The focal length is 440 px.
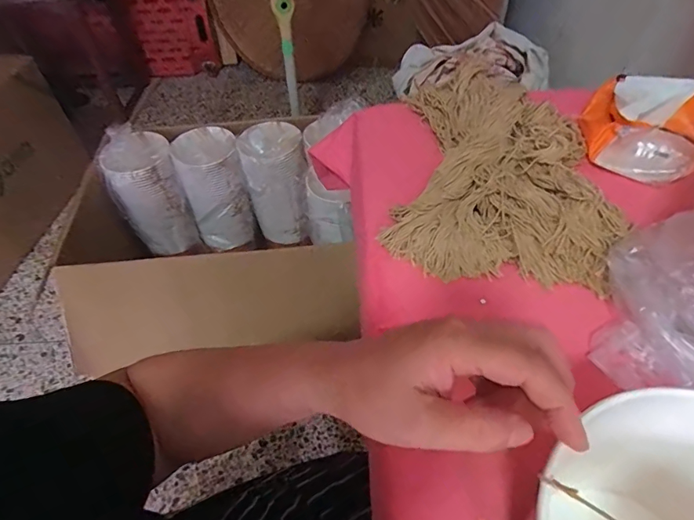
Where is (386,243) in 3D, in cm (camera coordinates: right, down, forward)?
(4.2, -1.8, 46.7)

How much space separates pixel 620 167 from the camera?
0.532m

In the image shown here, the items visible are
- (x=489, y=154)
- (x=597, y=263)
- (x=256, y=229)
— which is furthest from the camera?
(x=256, y=229)

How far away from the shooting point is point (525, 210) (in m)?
0.432

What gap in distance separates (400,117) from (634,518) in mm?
541

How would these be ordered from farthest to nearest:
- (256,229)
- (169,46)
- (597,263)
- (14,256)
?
(169,46)
(14,256)
(256,229)
(597,263)

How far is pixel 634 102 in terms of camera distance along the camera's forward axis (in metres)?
0.530

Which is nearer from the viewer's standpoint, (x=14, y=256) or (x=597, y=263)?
(x=597, y=263)

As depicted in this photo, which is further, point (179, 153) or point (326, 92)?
point (326, 92)

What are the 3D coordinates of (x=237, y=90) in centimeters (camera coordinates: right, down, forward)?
(-57.0, -88.2, 230.1)

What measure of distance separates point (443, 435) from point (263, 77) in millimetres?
2417

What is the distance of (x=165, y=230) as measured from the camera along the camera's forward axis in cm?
124.9

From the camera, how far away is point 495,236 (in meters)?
0.442

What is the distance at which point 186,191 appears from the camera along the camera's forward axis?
1.161 meters

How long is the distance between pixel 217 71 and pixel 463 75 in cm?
227.2

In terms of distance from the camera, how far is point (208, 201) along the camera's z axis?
1195 mm

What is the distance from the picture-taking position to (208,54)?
2.524 metres

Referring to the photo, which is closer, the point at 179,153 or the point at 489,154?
the point at 489,154

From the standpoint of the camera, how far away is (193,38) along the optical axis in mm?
2442

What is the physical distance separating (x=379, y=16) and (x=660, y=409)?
231.4 cm

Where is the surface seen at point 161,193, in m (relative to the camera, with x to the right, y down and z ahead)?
(-0.481, -0.174, 1.148)

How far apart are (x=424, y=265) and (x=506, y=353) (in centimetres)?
25.2

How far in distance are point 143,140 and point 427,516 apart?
109.9cm
